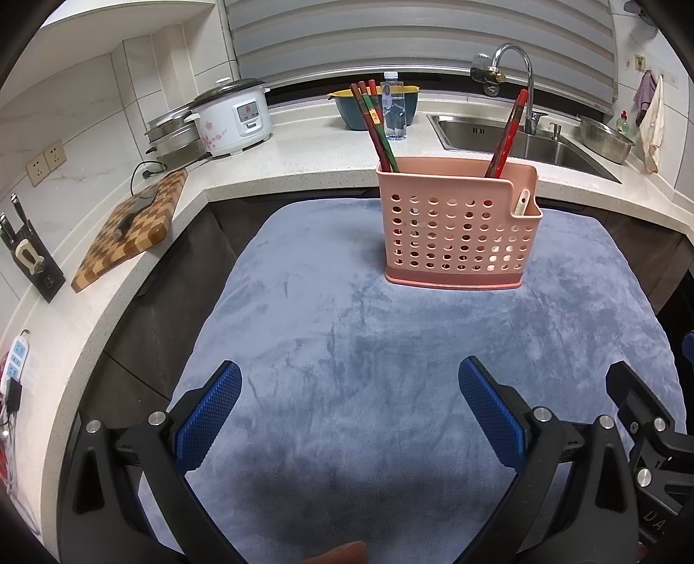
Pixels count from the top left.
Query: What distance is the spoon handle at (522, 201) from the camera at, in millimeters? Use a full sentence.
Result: The distance between the lens and the spoon handle at (522, 201) is 262 mm.
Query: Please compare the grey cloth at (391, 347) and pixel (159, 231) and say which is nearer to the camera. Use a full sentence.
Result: In the depth comparison of the grey cloth at (391, 347) and pixel (159, 231), the closer one is the grey cloth at (391, 347).
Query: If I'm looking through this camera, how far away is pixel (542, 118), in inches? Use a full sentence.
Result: Pixel (542, 118) appears at a camera distance of 27.0 in.
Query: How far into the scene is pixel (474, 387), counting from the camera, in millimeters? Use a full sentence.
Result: The estimated depth of pixel (474, 387) from the camera is 95 mm.
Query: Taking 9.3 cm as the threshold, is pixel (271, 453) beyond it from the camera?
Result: yes
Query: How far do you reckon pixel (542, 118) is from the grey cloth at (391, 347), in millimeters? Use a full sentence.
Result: The straight-line distance between pixel (542, 118) and the grey cloth at (391, 347) is 1095 mm.
